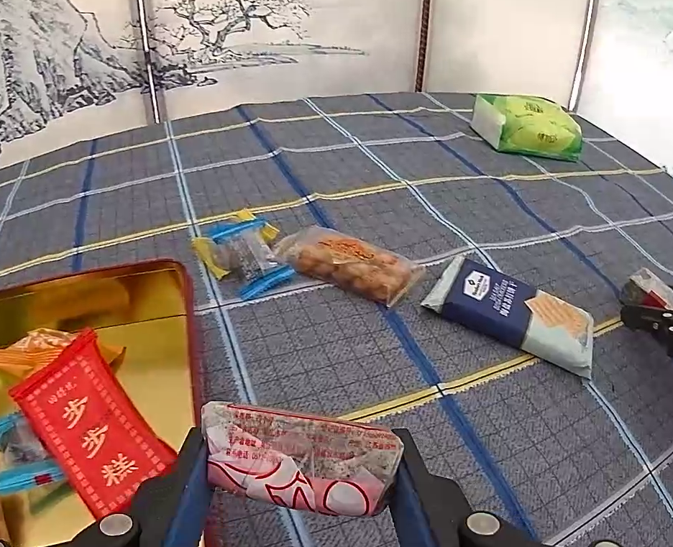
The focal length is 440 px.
1. Judging by depth only, is point <438, 22> nearer to the viewer than point <381, 147>? Answer yes or no.
No
2. Depth-wise, which is further back, point <275, 155> or point <72, 221>?
Point <275, 155> is more distant.
3. Checking: how far is point <72, 221> from point <381, 147>? (Unit: mm)
About 344 mm.
